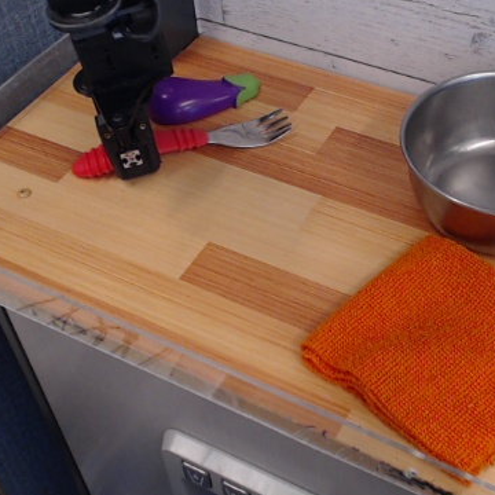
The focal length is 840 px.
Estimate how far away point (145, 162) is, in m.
0.50
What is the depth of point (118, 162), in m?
0.49
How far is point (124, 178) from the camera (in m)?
0.50
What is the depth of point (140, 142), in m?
0.47
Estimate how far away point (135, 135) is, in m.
0.47
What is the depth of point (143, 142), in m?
0.47
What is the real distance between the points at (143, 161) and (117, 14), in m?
0.10
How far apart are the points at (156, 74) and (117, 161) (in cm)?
5.9
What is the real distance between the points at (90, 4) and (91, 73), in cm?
4.1
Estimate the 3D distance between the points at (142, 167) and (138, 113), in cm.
4.4
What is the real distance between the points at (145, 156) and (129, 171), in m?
0.01
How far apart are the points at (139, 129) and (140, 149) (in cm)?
2.4
